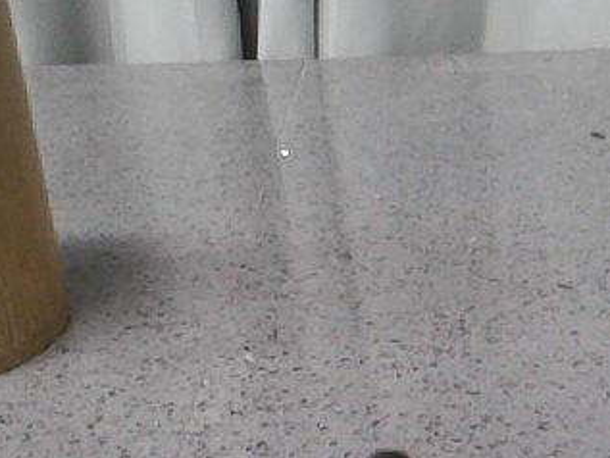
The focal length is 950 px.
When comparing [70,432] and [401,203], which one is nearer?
[70,432]

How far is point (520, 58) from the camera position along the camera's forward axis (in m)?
0.639

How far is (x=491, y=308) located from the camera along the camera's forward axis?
32.4 centimetres

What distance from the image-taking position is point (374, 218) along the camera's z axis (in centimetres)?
40.3

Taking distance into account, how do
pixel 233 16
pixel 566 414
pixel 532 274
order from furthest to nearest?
1. pixel 233 16
2. pixel 532 274
3. pixel 566 414

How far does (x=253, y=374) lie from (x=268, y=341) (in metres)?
0.020

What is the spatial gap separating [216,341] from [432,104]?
0.922 feet

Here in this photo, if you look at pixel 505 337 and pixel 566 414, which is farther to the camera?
pixel 505 337

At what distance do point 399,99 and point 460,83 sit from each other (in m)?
0.048

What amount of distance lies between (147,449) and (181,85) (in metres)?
0.388

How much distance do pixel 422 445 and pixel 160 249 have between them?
16.7 centimetres

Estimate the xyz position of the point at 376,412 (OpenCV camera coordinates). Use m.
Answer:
(0.021, 0.053, 0.272)

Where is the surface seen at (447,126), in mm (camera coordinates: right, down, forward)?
(77, -56, 514)

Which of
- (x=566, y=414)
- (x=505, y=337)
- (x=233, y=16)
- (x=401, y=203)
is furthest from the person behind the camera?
(x=233, y=16)

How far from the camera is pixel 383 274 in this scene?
354 millimetres

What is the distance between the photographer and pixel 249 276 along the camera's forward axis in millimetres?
360

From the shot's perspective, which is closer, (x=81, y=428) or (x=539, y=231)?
(x=81, y=428)

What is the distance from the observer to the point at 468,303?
0.329 meters

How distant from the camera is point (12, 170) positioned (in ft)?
0.962

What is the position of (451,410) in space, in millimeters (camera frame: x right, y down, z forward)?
(42, 53, 270)

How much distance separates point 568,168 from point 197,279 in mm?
192

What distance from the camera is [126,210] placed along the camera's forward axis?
43.0 cm

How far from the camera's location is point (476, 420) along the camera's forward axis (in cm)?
26.5
